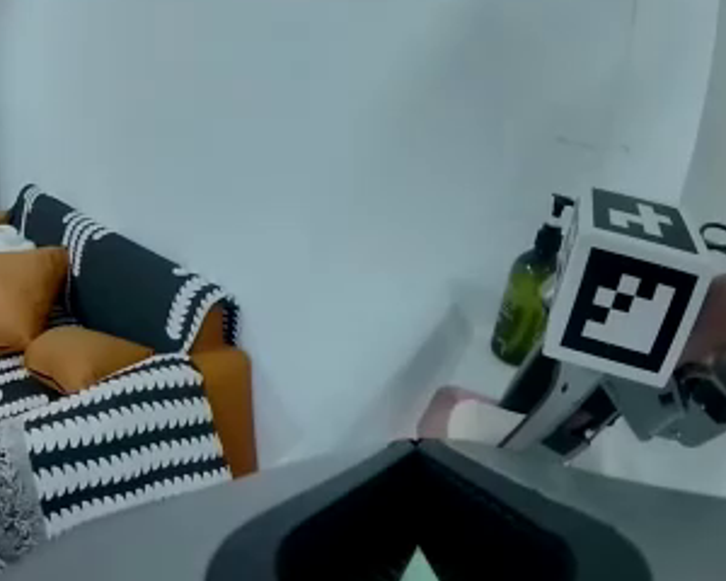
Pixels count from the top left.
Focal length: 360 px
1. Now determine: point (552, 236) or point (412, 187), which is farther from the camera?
point (412, 187)
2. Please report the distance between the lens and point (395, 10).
approximately 40.6cm
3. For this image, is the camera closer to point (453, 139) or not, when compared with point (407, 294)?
yes
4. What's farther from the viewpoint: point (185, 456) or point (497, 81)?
point (185, 456)
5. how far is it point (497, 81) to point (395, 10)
approximately 17.5cm
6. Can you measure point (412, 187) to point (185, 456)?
approximately 56.2cm
